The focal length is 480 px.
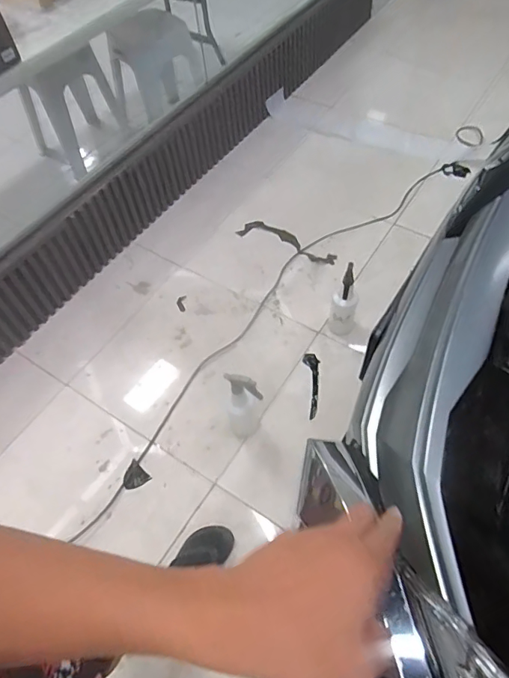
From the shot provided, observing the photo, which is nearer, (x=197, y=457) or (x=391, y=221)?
(x=197, y=457)

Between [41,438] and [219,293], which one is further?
[219,293]

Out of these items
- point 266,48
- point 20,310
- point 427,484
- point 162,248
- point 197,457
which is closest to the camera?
point 427,484

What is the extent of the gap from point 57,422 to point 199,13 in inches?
70.01

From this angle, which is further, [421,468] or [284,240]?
[284,240]

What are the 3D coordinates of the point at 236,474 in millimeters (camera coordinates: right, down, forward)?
(-51, 378, 1334)

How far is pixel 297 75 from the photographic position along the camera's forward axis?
7.464 feet

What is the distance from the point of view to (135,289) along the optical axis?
170.7 centimetres

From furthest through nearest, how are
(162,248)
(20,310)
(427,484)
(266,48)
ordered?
1. (266,48)
2. (162,248)
3. (20,310)
4. (427,484)

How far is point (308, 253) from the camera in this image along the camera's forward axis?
5.934ft

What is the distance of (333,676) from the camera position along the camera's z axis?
26.8 cm

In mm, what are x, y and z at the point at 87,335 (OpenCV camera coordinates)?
(-580, -12, 1649)

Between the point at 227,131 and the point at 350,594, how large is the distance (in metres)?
2.01

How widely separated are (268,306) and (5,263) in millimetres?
837

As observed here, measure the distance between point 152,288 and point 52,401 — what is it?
1.666 feet

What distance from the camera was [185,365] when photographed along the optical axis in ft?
5.14

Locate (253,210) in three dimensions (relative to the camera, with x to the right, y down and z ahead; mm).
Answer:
(-5, -519, 1926)

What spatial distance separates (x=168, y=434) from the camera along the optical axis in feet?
4.65

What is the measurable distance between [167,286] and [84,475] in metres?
0.70

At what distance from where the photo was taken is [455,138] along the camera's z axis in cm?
212.1

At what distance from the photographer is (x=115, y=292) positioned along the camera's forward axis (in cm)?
170.1

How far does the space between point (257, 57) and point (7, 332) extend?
156.0 centimetres

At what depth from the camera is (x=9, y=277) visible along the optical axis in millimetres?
1443
